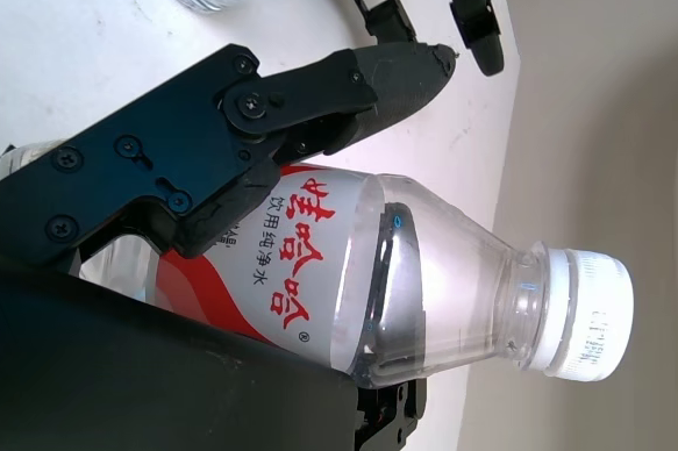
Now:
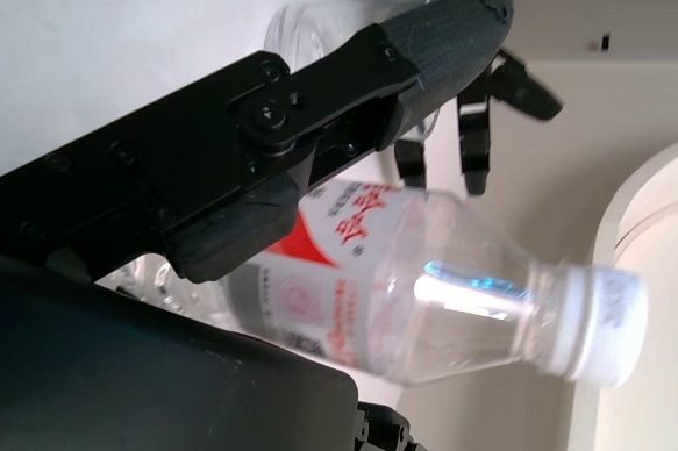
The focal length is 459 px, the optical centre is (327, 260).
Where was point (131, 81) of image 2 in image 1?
out of view
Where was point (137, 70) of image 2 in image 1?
out of view
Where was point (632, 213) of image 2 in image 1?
out of view
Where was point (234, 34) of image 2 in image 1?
out of view
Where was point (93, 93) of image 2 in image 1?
out of view
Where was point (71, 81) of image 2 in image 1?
out of view
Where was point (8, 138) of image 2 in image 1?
out of view
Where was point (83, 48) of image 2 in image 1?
out of view
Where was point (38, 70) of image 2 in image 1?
out of view
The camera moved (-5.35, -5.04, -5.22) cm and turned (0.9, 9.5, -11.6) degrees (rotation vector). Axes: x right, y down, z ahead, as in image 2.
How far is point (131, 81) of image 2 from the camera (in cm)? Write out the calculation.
In image 1: out of view, so can't triangulate
Depth ≈ 16.2 cm
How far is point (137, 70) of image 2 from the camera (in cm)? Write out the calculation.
In image 1: out of view, so can't triangulate
Depth ≈ 16.3 cm
